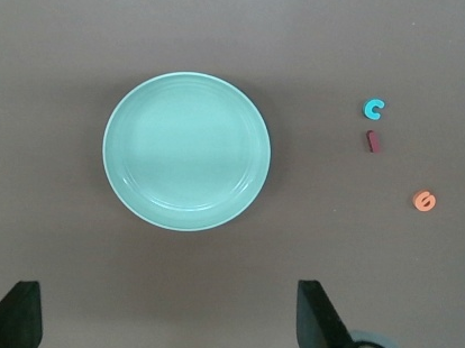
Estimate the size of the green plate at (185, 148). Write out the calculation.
Physical size ≈ 19.7 cm
Edges: (103, 152), (270, 152)
Size in the image = 270 - 103 = 167 px
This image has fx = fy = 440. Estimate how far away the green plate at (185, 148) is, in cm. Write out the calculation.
Depth = focal length · physical size / size in the image = 440 · 19.7 / 167 = 51.9 cm
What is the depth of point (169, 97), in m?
0.517
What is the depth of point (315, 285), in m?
0.160
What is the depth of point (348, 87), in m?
0.517
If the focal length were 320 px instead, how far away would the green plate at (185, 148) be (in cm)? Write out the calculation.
Depth = focal length · physical size / size in the image = 320 · 19.7 / 167 = 37.7 cm
